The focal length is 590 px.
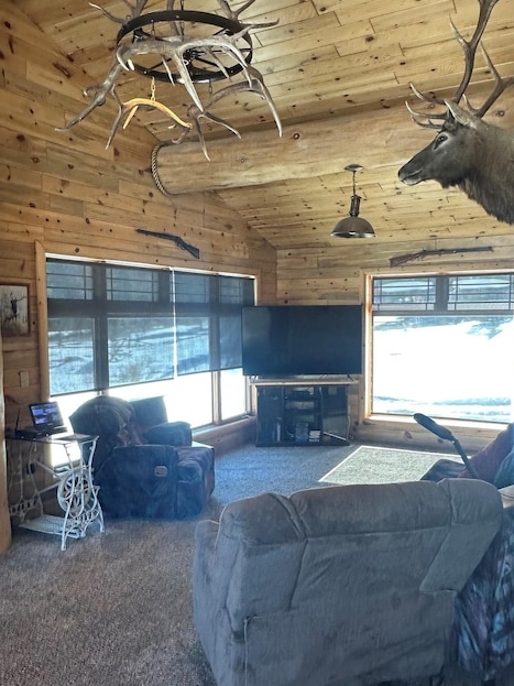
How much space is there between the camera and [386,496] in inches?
80.8

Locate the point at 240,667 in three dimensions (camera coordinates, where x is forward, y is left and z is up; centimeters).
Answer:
(205, 6, -115)

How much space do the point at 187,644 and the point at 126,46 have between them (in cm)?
274

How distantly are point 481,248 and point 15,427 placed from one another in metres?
5.12

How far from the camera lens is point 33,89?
446cm

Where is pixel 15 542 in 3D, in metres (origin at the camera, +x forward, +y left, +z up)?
(4.06, 1.67, -1.38)

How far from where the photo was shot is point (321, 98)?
4860 millimetres

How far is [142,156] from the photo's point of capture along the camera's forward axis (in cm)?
551

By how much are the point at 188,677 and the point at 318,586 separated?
91 cm

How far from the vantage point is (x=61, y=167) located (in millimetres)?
4707

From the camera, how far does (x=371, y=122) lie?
4.59 m

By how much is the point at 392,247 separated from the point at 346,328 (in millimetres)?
1115

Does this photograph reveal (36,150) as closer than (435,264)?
Yes

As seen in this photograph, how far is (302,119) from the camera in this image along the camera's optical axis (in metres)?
5.15

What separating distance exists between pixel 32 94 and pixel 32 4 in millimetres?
577

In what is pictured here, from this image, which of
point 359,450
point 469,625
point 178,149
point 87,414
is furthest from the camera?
point 359,450

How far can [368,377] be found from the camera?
7521mm

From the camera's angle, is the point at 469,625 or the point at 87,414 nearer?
the point at 469,625

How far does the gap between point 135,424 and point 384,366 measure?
3.77 metres

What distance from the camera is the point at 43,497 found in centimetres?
457

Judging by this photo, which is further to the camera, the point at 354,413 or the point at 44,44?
the point at 354,413

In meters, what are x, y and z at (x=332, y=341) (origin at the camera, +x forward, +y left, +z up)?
(7.18, -0.93, 0.01)

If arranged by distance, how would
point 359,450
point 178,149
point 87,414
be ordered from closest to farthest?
point 87,414 < point 178,149 < point 359,450
